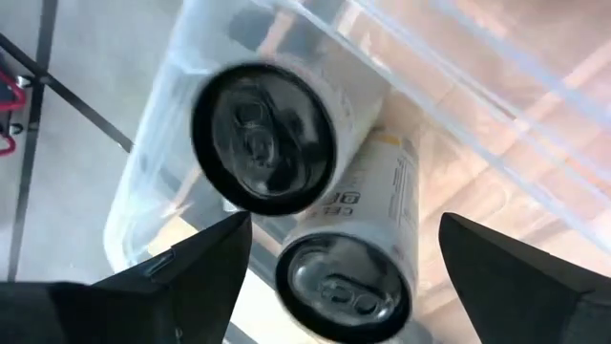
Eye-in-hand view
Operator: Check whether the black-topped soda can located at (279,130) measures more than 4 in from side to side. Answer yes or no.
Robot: no
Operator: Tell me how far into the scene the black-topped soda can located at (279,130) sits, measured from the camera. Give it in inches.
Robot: 4.4 in.
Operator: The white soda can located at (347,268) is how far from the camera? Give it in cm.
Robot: Somewhere near 11.6 cm.
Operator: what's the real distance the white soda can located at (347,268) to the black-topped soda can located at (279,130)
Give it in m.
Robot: I'd say 0.057 m.
